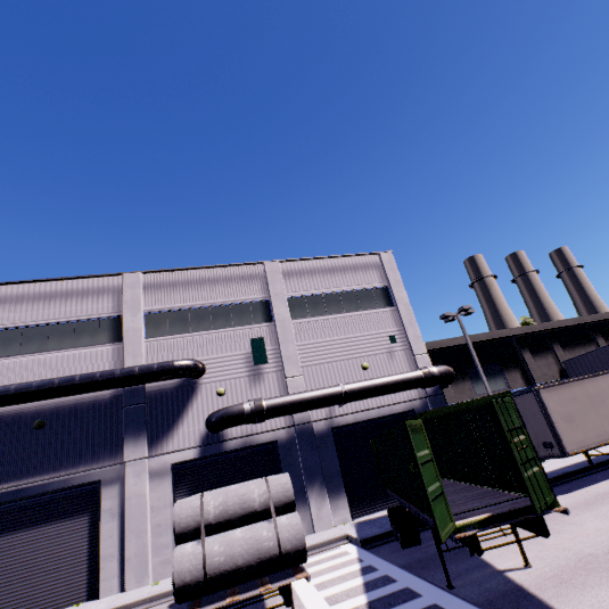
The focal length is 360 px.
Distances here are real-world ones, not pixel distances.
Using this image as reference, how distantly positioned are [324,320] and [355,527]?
10.8 m

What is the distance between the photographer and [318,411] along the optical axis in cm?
1980

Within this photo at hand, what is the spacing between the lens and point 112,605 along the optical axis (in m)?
13.7

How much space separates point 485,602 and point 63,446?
58.2 feet

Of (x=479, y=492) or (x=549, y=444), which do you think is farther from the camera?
(x=549, y=444)

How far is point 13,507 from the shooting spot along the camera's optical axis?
16.3 m

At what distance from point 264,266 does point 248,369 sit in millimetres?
6528

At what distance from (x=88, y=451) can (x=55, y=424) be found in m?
2.04

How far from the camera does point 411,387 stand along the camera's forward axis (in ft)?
65.3

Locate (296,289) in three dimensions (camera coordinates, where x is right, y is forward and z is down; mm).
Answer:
(-437, 22808, -906)

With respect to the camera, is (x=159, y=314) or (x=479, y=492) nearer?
(x=479, y=492)

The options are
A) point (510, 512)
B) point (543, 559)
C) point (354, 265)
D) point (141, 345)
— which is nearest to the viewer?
point (510, 512)

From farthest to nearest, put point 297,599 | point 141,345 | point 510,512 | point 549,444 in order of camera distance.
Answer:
point 141,345 > point 549,444 > point 297,599 > point 510,512

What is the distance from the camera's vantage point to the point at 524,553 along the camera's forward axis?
8.20 m

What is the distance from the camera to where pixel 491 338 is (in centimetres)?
3478

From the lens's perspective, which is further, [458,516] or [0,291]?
[0,291]

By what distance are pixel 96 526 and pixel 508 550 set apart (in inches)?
642

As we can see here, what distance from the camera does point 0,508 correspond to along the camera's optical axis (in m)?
16.2

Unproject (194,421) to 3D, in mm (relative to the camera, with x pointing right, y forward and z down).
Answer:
(-5460, 18585, 5872)

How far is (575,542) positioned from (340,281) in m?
17.1

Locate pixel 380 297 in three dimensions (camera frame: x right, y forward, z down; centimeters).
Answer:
(508, 2375, -43)

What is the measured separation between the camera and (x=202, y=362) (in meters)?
19.7

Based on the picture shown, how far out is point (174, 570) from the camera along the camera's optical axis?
21.0 ft
